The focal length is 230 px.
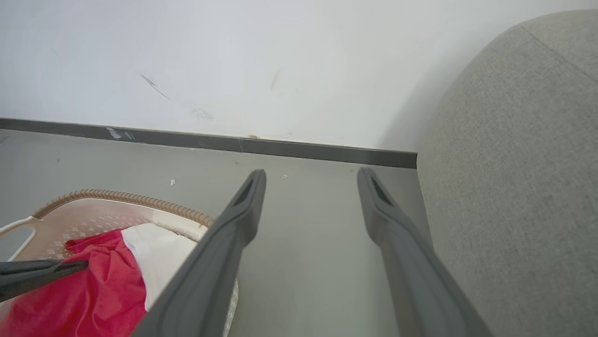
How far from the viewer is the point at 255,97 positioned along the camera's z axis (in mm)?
428

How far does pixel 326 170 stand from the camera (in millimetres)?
506

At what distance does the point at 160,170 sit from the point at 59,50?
0.971 feet

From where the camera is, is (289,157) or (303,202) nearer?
(303,202)

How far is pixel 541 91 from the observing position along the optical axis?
0.155 meters

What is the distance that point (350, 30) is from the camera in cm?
31.2

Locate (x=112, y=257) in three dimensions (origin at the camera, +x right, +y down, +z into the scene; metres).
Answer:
(-0.228, 0.110, 0.271)

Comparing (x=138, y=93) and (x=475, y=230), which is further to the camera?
(x=138, y=93)

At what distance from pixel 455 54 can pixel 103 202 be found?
20.39 inches

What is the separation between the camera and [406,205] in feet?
1.441

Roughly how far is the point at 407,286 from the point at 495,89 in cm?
22.3

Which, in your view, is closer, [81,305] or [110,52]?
[81,305]

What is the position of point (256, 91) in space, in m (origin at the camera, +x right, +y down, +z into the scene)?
(-0.078, -0.135, 0.417)

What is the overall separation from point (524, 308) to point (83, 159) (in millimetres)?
809

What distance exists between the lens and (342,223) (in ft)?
1.396

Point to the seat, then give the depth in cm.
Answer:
(514, 164), 16.3 cm

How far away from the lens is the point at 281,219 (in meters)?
0.435

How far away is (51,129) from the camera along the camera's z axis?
620 millimetres
